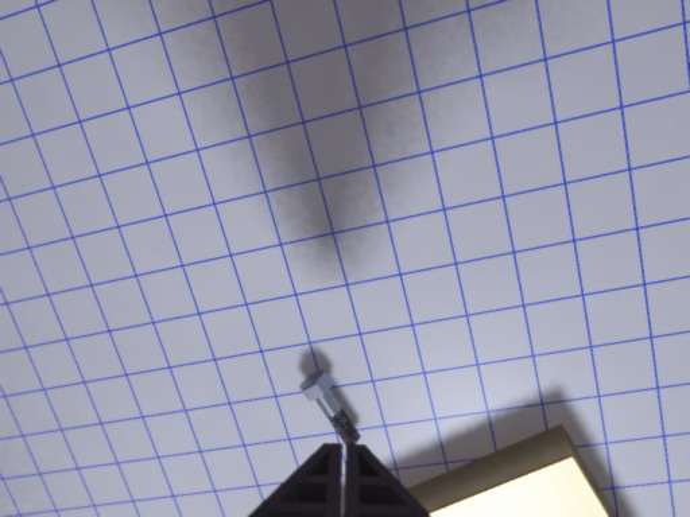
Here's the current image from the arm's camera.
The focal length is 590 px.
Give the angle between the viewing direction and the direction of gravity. Approximately 19°.
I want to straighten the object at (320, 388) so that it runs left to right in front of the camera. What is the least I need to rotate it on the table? Approximately 58°.
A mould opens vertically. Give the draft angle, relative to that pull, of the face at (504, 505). Approximately 90°.
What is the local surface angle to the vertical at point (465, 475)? Approximately 0°.
